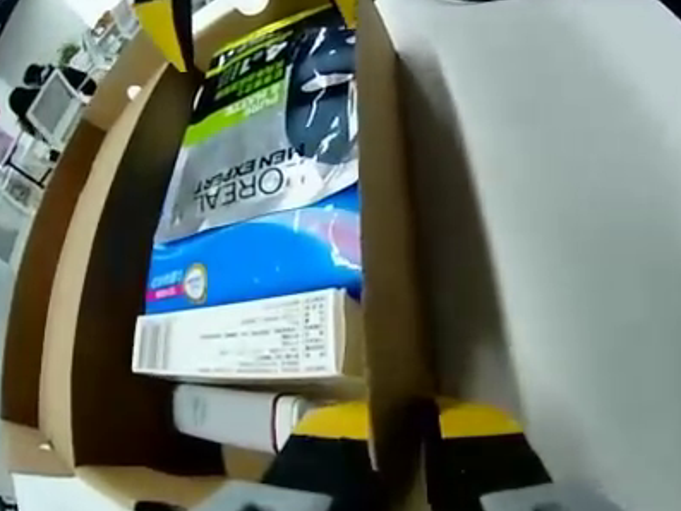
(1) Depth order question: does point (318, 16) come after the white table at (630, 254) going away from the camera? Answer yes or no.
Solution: Yes
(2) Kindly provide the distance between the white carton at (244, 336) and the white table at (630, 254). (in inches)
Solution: About 7 in
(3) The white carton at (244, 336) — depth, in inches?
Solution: About 5 in
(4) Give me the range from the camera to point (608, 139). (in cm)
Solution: About 15 cm
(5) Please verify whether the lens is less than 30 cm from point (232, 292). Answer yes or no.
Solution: Yes
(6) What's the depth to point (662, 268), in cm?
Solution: About 12 cm
